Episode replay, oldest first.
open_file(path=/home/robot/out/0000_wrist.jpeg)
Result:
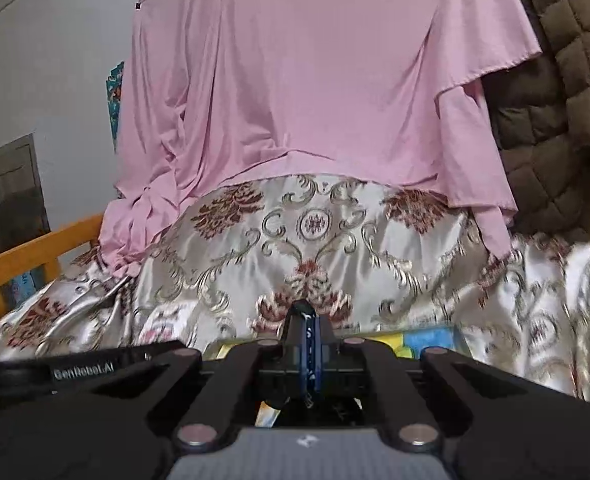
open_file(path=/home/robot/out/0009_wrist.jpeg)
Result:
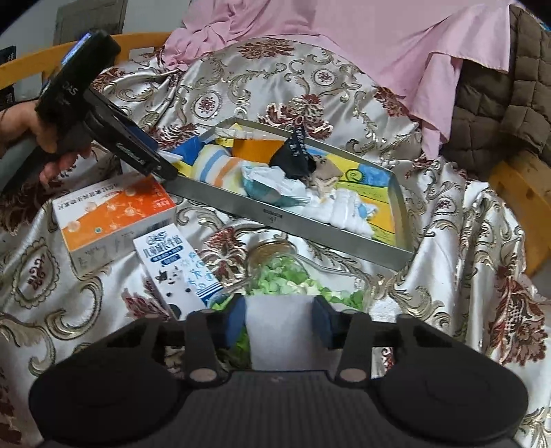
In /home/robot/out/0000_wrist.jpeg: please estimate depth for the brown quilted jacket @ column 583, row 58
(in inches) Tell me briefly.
About 16.2 in.
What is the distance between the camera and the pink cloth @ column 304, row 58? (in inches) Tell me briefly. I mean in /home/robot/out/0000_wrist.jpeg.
About 37.7 in from the camera.
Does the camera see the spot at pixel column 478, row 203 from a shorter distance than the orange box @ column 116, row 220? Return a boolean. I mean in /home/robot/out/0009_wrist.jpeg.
False
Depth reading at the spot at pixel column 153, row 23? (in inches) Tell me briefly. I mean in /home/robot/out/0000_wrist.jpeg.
Approximately 41.3 in.
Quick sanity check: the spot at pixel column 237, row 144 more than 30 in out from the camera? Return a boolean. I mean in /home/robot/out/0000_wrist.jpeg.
True
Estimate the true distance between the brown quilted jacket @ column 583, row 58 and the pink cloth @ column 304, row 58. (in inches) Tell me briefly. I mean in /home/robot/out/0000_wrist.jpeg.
Around 28.7 in.
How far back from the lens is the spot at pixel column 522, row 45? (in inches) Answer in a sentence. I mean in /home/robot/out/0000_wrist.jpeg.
It's roughly 21.0 in from the lens.
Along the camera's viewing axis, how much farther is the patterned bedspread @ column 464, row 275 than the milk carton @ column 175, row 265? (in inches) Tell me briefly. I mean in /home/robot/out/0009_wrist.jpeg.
About 2.9 in further away.
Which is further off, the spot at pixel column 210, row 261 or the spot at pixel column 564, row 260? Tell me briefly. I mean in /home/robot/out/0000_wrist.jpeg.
the spot at pixel column 210, row 261
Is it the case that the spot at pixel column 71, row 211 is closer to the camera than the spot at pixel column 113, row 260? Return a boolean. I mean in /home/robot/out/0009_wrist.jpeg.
True
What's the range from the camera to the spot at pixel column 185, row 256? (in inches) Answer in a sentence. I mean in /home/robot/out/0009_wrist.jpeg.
It's about 9.3 in away.
